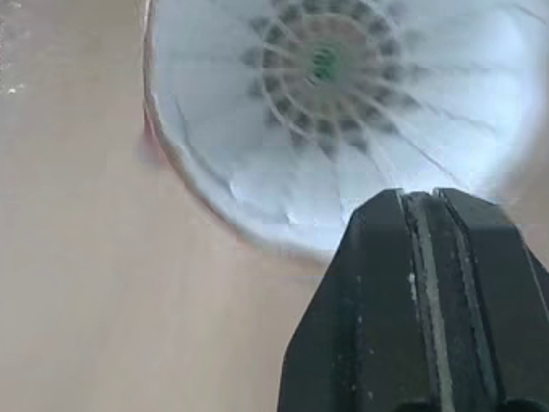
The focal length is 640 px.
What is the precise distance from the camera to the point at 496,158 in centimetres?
13.4

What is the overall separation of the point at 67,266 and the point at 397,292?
0.554 feet

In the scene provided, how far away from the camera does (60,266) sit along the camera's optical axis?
215 millimetres

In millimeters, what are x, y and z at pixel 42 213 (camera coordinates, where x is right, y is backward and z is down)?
(-74, -217, 2)

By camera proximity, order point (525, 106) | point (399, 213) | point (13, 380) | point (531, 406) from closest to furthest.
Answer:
point (531, 406)
point (399, 213)
point (525, 106)
point (13, 380)

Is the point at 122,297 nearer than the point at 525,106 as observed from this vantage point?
No

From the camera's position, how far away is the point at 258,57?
14.1 centimetres

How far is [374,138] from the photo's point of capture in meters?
0.145

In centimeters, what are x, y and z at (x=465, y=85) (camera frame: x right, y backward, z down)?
(4.3, -13.7, -2.7)

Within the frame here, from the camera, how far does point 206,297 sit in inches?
8.63

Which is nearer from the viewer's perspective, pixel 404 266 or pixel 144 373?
pixel 404 266

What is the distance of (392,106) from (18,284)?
13.5 cm

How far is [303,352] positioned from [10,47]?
7.66 inches

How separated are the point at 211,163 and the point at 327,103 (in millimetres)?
34

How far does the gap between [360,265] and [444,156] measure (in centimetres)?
7.6

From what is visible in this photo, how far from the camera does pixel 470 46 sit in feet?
0.443

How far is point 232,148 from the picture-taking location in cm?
13.5

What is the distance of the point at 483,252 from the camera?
7.0 centimetres

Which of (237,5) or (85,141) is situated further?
(85,141)

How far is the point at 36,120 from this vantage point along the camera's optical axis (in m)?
0.221

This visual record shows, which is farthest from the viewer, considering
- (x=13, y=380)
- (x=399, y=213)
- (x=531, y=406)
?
(x=13, y=380)

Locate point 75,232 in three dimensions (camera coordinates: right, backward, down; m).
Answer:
(-0.064, -0.217, 0.008)
